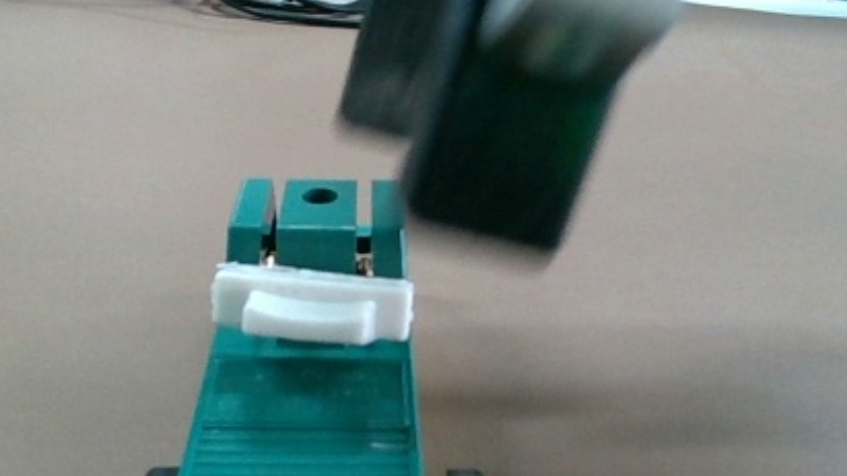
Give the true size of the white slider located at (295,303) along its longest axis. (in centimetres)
3.8 cm.
